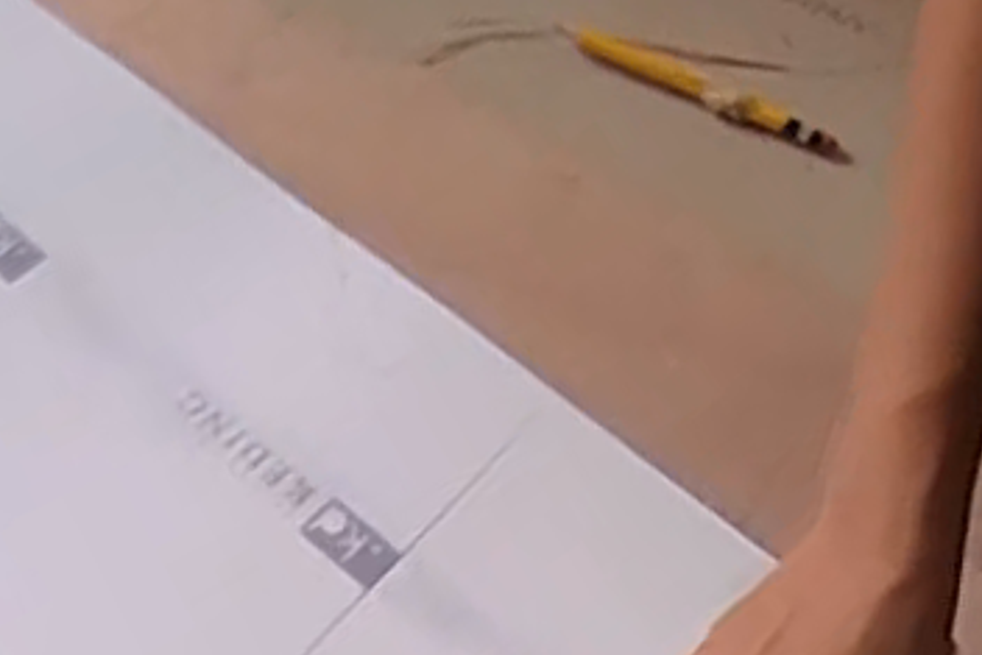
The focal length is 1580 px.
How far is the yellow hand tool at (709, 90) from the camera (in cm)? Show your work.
Edge pixels: (575, 31), (848, 153)
Real span across the line of sight ≈ 14.1 cm
Apparent span = √((848 − 575)² + (153 − 31)²) = 299 px
Depth = focal length × real span / apparent span = 1580 × 14.1 / 299 = 74.5 cm
